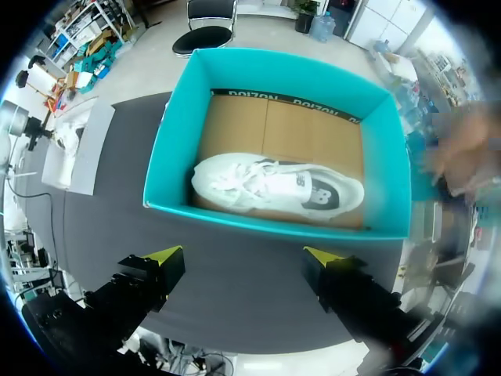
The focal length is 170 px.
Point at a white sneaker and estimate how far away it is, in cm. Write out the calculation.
Position in the image: (243, 182)
Edge pixels: (275, 210), (280, 161)
Span in pixels = sqrt((280 - 275)**2 + (210 - 161)**2) = 49 px
Physical span ~ 7.4 cm
Distance from the camera = focal length * physical span / span in pixels = 170 * 7.4 / 49 = 25.7 cm
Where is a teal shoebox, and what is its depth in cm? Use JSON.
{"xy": [315, 81], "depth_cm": 25.6}
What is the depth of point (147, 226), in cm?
33.2
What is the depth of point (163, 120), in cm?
19.0
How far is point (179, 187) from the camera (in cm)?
27.9
